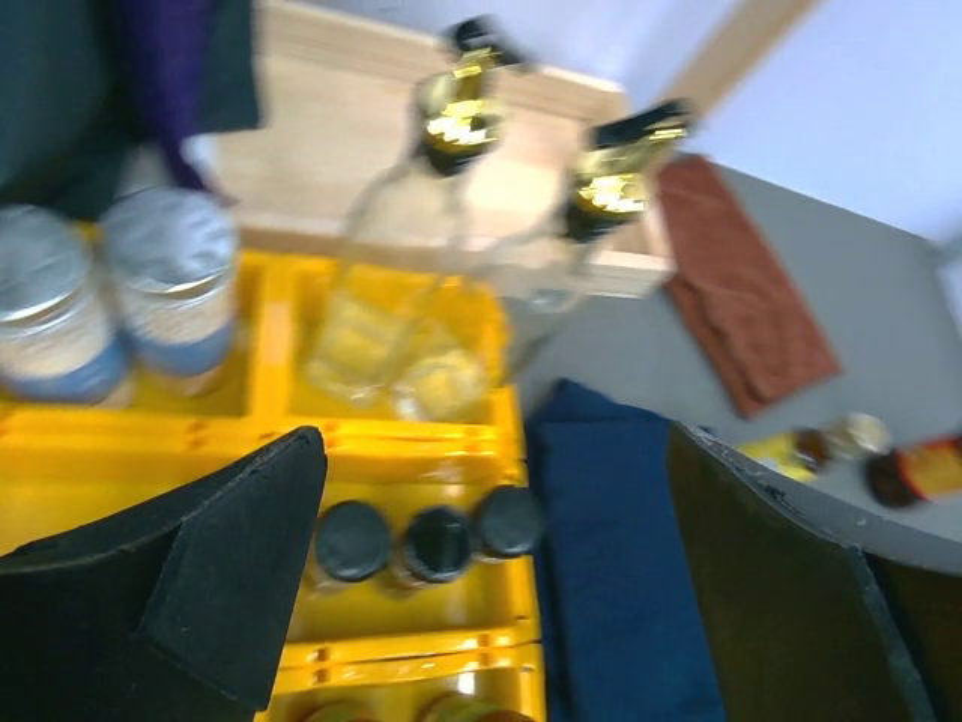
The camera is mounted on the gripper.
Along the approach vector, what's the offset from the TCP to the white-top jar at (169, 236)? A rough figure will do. 5 in.
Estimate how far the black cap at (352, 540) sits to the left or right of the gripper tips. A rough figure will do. 3 in to the left.
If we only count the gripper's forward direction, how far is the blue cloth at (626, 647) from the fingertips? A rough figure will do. 1 in.
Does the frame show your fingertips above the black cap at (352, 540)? Yes.
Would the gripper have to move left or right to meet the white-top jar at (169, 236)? Left.
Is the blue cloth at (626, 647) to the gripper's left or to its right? Right.
